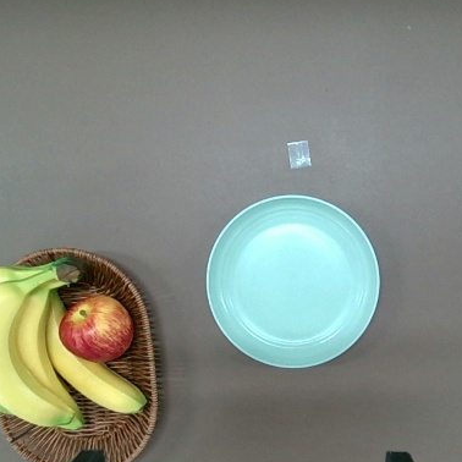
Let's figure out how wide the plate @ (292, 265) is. 196 millimeters.
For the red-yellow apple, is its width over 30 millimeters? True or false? True.
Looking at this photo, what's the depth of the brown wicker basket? 582 millimeters.
